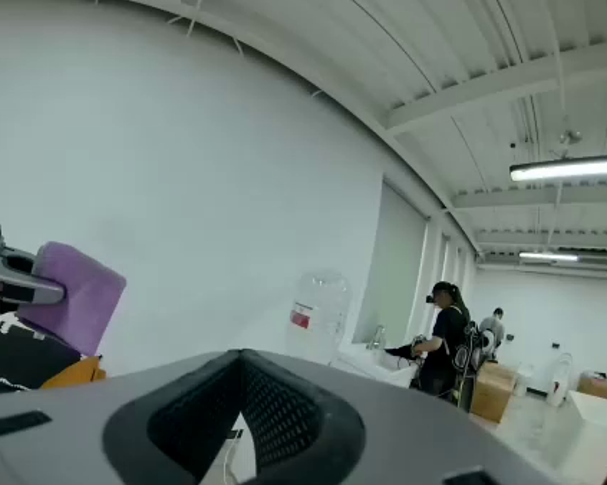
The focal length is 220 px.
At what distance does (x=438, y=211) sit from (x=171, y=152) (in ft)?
10.428

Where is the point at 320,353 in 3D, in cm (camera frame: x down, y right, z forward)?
(49.7, 9.3, 93.0)

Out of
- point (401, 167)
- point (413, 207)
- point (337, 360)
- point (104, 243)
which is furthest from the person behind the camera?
point (413, 207)

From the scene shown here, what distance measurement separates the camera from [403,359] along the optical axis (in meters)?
1.874

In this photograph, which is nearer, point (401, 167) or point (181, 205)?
point (181, 205)

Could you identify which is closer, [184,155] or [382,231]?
[184,155]

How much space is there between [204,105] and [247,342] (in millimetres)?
1448

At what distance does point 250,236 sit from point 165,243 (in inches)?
18.80

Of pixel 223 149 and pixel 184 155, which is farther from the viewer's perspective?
pixel 223 149

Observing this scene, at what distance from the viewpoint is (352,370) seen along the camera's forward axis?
1.466m

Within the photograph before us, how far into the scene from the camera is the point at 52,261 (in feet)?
0.488

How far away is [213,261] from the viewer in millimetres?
1088

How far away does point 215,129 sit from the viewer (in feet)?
3.546

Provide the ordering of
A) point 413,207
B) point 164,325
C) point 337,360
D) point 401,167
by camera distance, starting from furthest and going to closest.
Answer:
point 413,207, point 401,167, point 337,360, point 164,325

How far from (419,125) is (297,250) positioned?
4.574 feet

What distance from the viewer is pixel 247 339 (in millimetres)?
1217

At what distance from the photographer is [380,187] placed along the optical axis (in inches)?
79.02

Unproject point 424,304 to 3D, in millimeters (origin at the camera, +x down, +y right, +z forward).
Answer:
(798, 1602, 2744)

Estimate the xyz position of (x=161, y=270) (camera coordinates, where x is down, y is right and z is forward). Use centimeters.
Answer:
(14.5, -70.1, 92.0)

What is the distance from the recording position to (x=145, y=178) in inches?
33.95

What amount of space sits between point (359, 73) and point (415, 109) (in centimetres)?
51.6

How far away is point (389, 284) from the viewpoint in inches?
93.40

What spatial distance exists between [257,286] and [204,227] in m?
0.471
